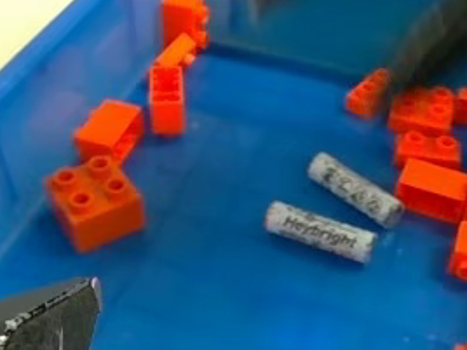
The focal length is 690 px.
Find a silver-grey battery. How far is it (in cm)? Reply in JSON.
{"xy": [338, 239], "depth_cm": 28.2}
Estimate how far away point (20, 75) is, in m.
0.265
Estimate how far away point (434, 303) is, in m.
0.275
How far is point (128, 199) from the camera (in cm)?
27.9
